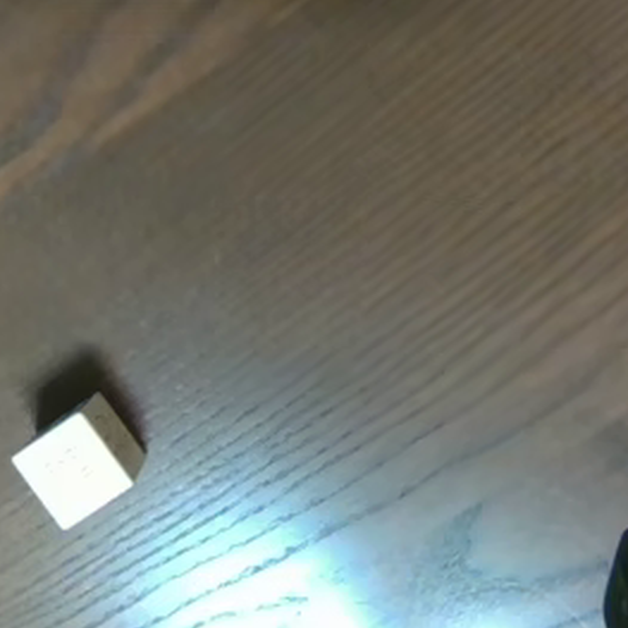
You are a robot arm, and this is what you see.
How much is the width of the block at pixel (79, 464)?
Close to 3.7 cm.
